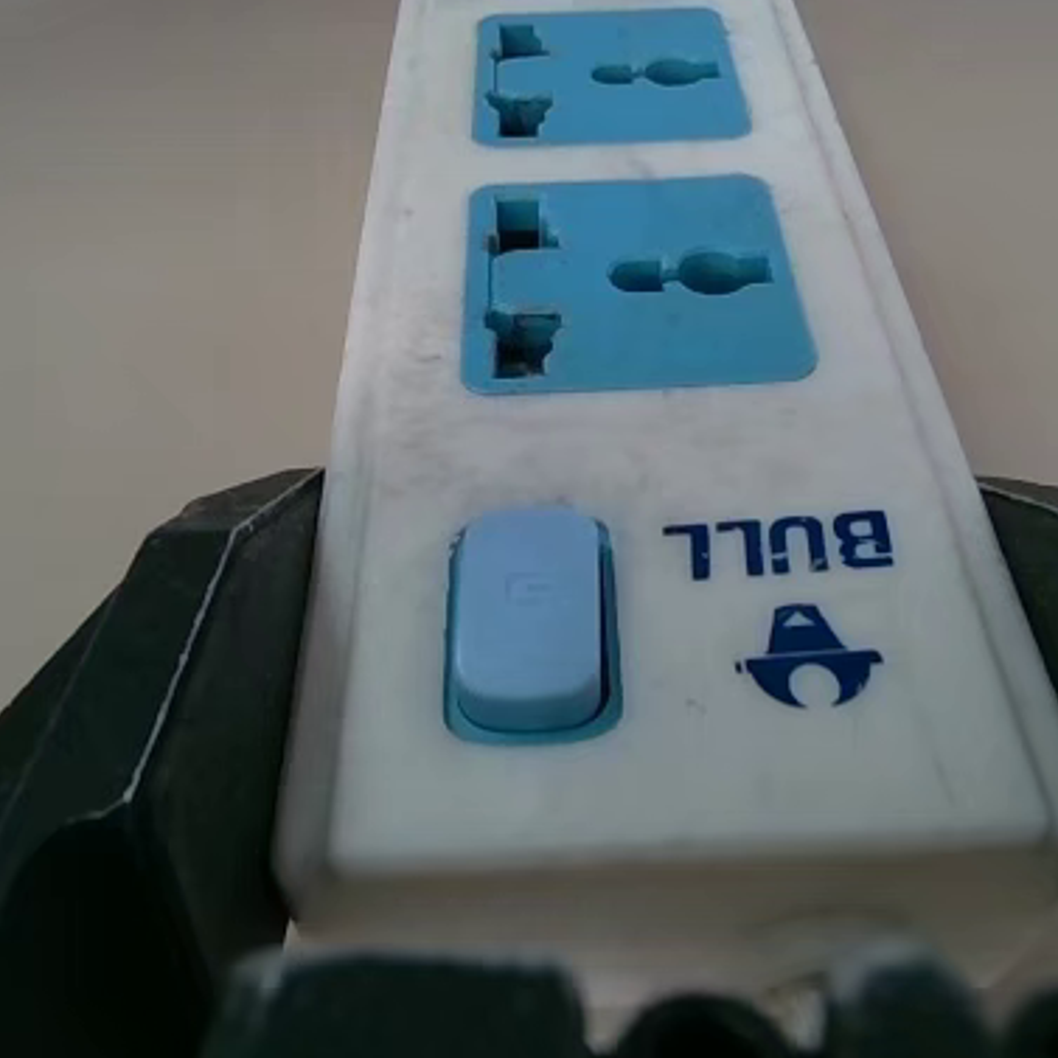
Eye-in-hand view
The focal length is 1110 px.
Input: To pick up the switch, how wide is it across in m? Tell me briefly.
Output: Approximately 0.010 m.
